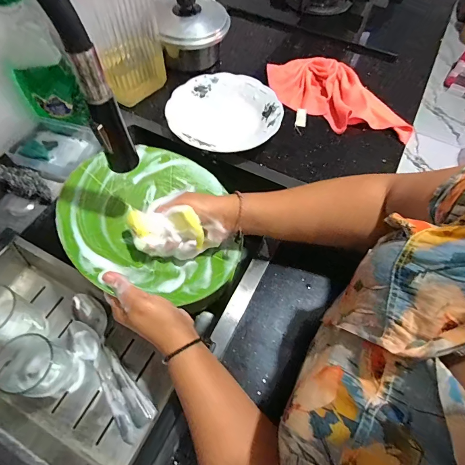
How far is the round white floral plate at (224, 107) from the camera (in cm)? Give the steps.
Edge pixels: (164, 112), (284, 112)
Physical size ≈ 22.4 cm
Apparent size = 284 - 164 = 120 px
Focal length ≈ 320 px
Depth = focal length × physical size / apparent size = 320 × 22.4 / 120 = 59.7 cm
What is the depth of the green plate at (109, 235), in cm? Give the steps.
Edge pixels: (59, 239), (242, 240)
Physical size ≈ 25.8 cm
Apparent size = √((242 - 59)² + (240 - 239)²) = 183 px
Depth = focal length × physical size / apparent size = 320 × 25.8 / 183 = 45.1 cm
